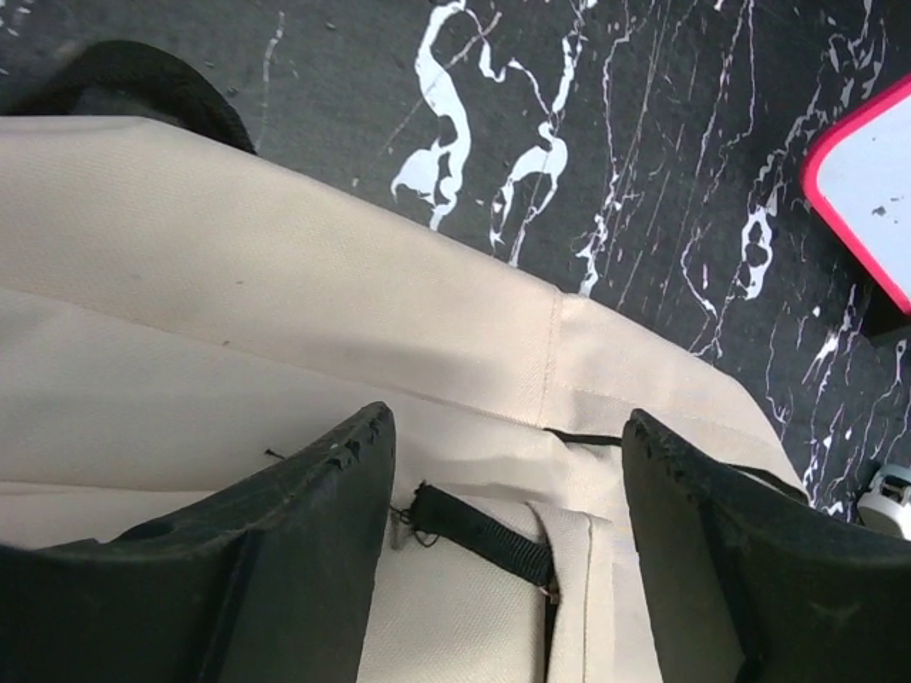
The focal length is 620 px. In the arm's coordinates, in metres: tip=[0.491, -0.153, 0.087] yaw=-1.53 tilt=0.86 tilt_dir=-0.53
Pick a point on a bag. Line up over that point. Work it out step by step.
Bag: pixel (208, 286)
Where the gripper would land: (438, 387)
Error right in the picture ~ -0.060 m
Error up in the picture ~ 0.033 m
Picture right, in the arm's axes = (cos(yaw), sin(yaw)) = (cos(-1.53), sin(-1.53)) = (0.041, -0.999)
Picture up, in the arm's axes = (-sin(yaw), cos(yaw)) = (0.999, 0.041)
Move = error right * picture right + error up * picture up = -0.060 * (0.041, -0.999) + 0.033 * (0.999, 0.041) = (0.031, 0.061) m
Goal = tip + move = (0.491, -0.153) + (0.031, 0.061) = (0.522, -0.092) m
Distance to move = sqrt(0.031**2 + 0.061**2) = 0.068 m
Already lined up (within 0.02 m)? 0.068 >= 0.02, so no
